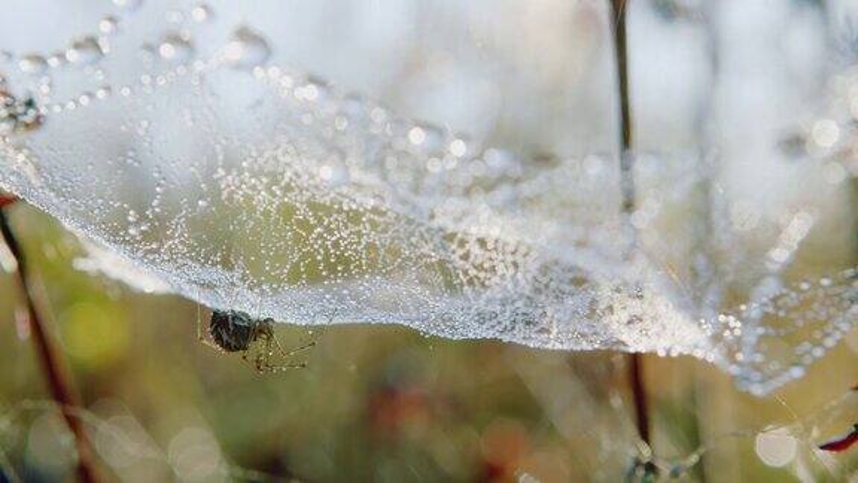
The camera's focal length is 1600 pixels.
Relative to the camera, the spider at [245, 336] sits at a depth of 135 millimetres.
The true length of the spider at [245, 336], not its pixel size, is 10 millimetres.
